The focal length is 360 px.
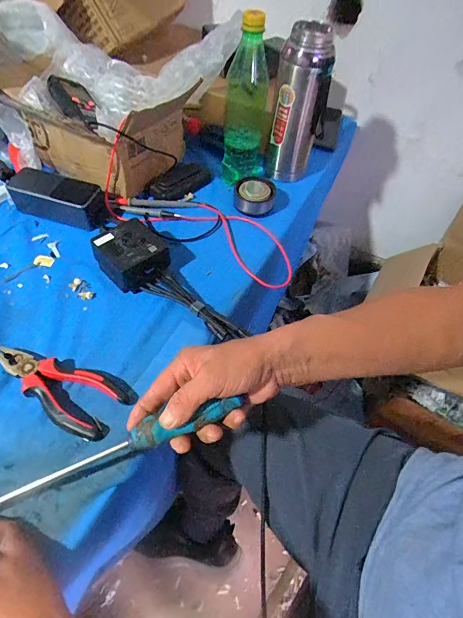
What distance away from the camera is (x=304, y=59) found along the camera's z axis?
0.506m

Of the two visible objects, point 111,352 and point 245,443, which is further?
point 245,443

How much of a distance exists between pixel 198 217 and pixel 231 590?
0.791 metres

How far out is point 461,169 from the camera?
0.801 meters

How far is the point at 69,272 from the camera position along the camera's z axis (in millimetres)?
492

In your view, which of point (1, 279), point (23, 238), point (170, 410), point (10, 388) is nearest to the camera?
point (170, 410)

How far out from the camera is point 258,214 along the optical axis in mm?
580

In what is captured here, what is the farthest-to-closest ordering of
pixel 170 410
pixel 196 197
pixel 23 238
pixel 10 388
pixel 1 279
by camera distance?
pixel 196 197, pixel 23 238, pixel 1 279, pixel 10 388, pixel 170 410

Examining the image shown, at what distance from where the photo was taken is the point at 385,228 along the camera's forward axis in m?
0.992

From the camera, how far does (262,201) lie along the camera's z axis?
568 millimetres

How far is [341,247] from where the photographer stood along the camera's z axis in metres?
0.981

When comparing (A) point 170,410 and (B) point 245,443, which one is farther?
(B) point 245,443

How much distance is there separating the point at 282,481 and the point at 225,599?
1.643 ft

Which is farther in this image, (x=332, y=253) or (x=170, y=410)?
(x=332, y=253)

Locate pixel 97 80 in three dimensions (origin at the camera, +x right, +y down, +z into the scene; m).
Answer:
(-0.226, -0.385, 0.610)

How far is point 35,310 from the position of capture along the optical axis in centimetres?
45.2

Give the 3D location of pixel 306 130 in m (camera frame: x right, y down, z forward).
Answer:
(0.120, -0.285, 0.578)

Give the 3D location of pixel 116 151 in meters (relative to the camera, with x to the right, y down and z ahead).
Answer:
(-0.163, -0.224, 0.513)

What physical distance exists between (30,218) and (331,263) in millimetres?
726

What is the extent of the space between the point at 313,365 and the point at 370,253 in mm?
811

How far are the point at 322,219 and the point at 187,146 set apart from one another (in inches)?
18.62

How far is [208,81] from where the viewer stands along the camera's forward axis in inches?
24.43

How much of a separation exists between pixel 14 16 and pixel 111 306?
1.834 ft
